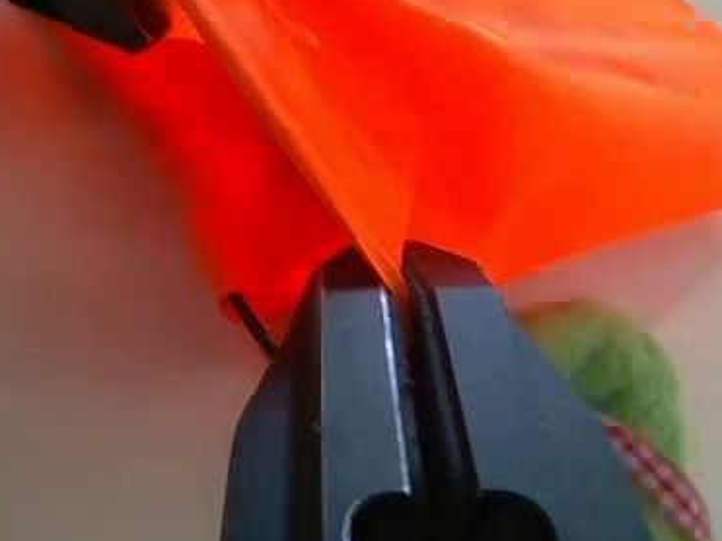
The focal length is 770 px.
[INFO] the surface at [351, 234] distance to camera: 3.1 inches.
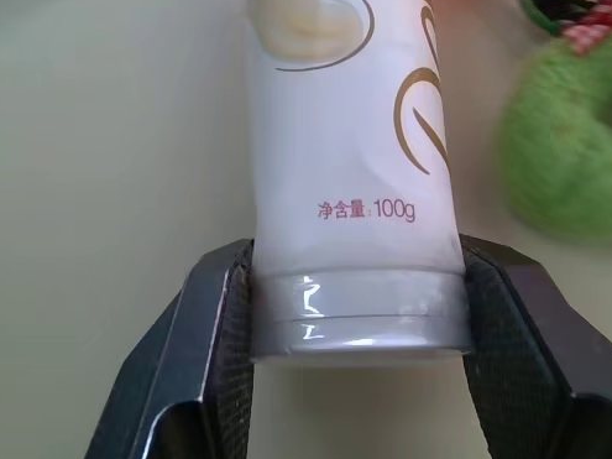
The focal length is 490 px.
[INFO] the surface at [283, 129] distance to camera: 3.6 inches.
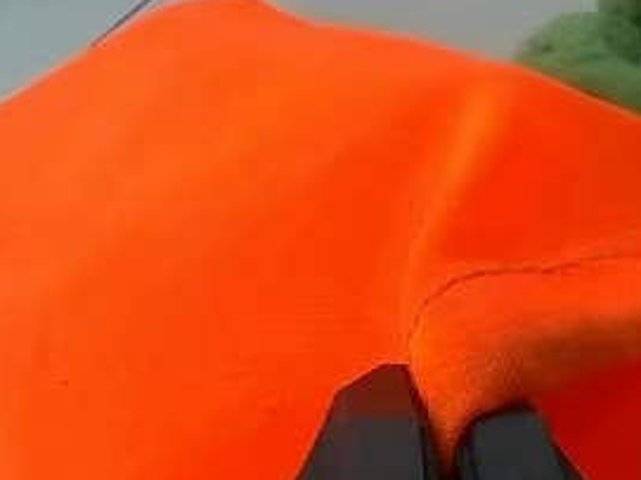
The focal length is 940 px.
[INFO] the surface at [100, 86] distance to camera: 8.7 inches.
